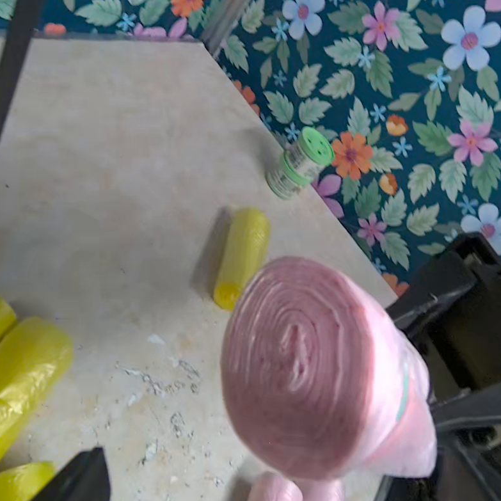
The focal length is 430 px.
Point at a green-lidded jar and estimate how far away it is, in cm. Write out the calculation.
Location: (306, 157)
Endpoints: (273, 191), (325, 138)
Apparent size = sqrt((325 - 273)^2 + (191 - 138)^2) = 74 px
Actual size ≈ 12.0 cm
Depth = focal length * actual size / apparent size = 430 * 12.0 / 74 = 69.7 cm
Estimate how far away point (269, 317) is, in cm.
9.9
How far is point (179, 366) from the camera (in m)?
0.451
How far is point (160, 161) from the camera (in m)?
0.608
